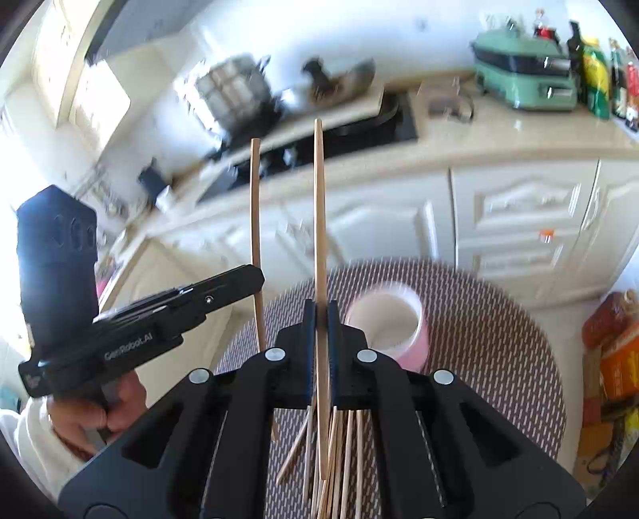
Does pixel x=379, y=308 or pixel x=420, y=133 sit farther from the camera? Pixel x=420, y=133
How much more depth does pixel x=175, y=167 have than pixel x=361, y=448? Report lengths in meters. ~1.18 m
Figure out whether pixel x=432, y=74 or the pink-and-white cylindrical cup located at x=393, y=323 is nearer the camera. The pink-and-white cylindrical cup located at x=393, y=323
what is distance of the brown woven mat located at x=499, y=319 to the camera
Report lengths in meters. ~0.25 m
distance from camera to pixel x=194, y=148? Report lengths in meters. ~1.25 m
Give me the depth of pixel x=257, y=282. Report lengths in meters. ~0.16 m
